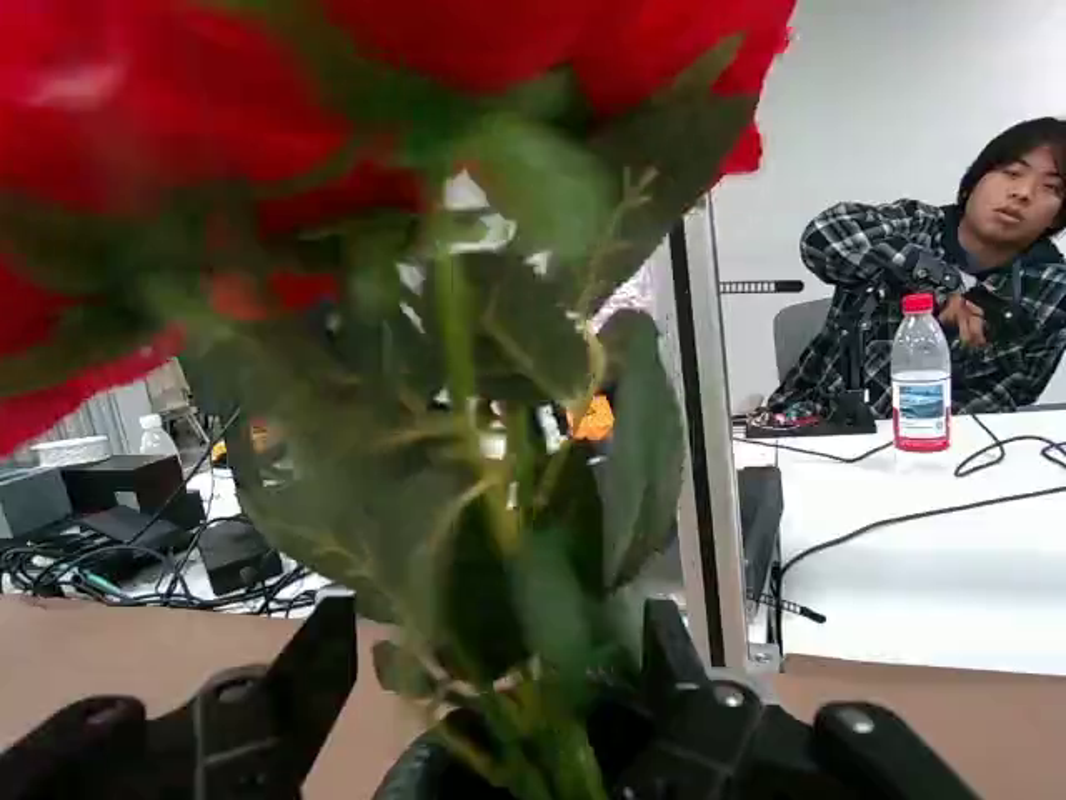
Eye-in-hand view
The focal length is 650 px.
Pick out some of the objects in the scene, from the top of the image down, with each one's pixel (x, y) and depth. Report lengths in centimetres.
1. gray chair: [798, 324]; 185.4 cm
2. clear plastic water bottle: [920, 352]; 77.2 cm
3. orange object: [597, 425]; 11.9 cm
4. clear plastic water bottle: [154, 440]; 113.3 cm
5. black box: [145, 484]; 97.8 cm
6. black box: [760, 489]; 69.1 cm
7. gray box: [30, 499]; 97.3 cm
8. black power adapter: [235, 557]; 79.9 cm

